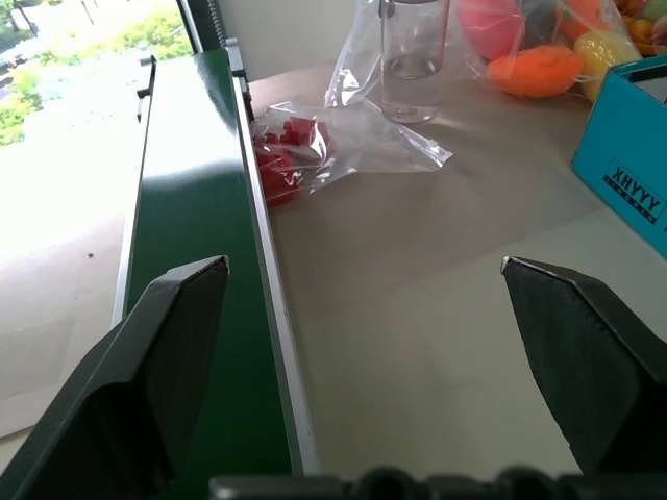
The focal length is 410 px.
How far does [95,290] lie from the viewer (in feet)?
0.98

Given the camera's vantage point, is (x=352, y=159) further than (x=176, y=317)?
Yes

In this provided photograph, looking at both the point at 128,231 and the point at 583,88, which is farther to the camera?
the point at 583,88

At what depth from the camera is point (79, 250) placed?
330 millimetres

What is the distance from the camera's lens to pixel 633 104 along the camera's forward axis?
11.19 inches

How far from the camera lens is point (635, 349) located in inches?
2.43

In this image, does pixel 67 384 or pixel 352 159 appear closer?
pixel 67 384

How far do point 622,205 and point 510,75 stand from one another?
0.591 ft

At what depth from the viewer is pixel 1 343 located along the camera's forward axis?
0.911 ft

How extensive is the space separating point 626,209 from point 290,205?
264 mm

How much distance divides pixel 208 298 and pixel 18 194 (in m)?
0.43

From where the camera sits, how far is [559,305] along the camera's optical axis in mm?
79

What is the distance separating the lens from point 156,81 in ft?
1.27

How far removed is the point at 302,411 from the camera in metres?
0.16

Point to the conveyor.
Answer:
[192,250]

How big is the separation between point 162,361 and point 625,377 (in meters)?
0.07

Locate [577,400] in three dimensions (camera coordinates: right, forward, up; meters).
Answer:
(0.044, 0.073, -0.027)

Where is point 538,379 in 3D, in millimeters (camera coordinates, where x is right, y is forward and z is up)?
(44, 87, -27)
